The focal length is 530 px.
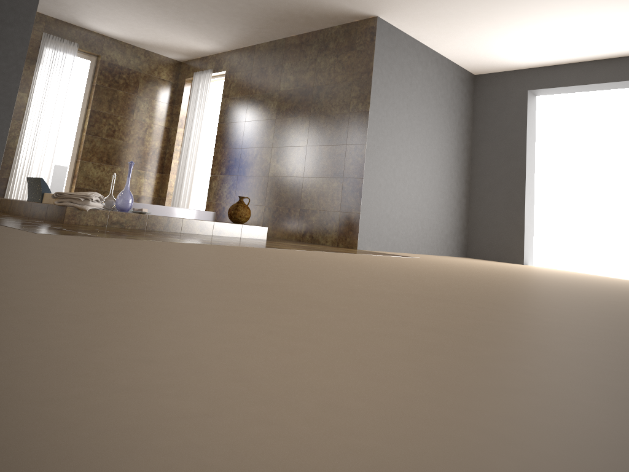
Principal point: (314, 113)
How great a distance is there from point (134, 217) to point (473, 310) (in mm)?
3445

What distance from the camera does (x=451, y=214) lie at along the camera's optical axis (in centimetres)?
674

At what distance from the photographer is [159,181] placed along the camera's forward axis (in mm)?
7995

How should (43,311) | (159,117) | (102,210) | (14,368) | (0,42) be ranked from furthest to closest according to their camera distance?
(159,117)
(102,210)
(0,42)
(43,311)
(14,368)

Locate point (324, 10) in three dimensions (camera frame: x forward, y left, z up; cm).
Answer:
(583, -11, 114)

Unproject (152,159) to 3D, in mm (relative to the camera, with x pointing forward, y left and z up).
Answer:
(7929, 2427, -681)

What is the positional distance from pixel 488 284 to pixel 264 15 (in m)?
4.45

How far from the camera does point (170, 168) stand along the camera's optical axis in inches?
313

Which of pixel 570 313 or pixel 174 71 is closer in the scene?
pixel 570 313

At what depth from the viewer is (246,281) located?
4.79 feet

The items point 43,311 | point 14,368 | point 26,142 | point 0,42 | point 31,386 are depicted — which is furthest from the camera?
point 26,142

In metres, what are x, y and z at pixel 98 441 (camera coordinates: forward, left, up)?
(0.37, 0.15, -0.23)

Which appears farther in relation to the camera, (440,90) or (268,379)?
(440,90)

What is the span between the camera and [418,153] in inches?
246

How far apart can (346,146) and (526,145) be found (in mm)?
2576

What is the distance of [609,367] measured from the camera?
0.82 m

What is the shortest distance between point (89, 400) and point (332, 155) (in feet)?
17.7

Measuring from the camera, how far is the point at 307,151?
6086 mm

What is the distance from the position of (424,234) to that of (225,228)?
2.52 metres

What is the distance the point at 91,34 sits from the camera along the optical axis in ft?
24.2

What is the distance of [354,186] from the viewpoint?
551 centimetres

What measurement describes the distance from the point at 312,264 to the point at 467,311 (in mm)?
1186
